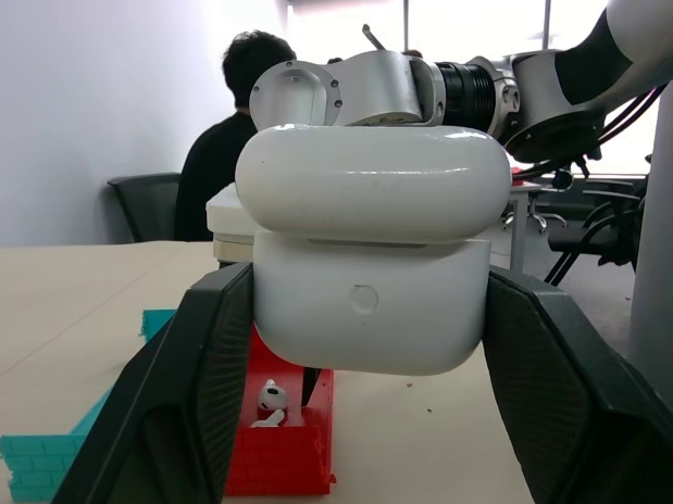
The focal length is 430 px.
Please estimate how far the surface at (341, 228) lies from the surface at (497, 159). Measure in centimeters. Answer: 3.2 cm
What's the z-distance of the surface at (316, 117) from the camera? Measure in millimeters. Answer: 261 mm
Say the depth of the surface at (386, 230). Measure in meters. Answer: 0.081 m
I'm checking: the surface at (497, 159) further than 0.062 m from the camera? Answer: Yes
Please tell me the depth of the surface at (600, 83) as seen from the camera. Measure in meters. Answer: 0.278 m
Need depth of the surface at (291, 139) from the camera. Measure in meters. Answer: 0.085 m
